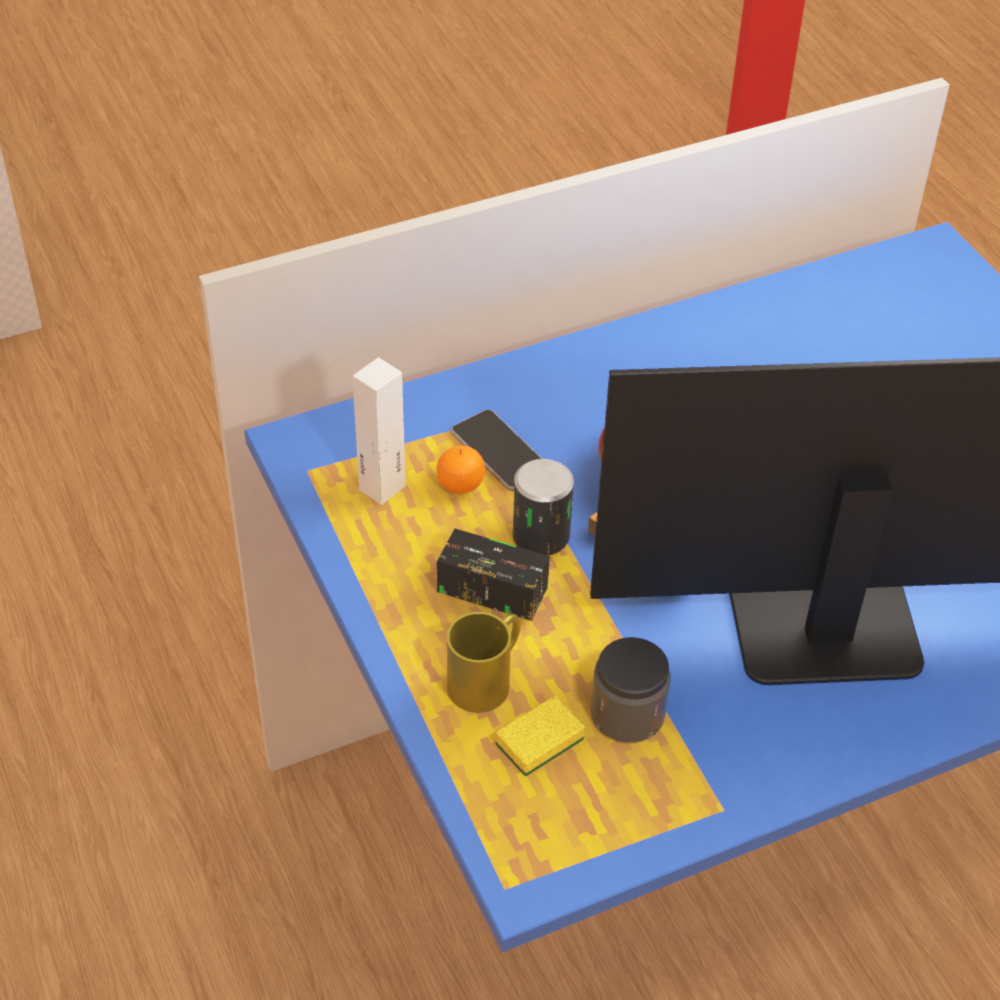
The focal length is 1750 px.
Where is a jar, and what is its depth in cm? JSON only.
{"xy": [630, 690], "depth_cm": 197.5}
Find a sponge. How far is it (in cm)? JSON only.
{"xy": [540, 735], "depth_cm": 201.8}
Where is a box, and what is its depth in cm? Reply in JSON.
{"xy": [379, 430], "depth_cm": 219.7}
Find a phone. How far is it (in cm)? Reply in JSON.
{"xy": [495, 445], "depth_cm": 236.2}
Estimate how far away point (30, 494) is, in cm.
355.6
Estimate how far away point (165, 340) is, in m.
3.880
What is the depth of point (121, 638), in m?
3.308
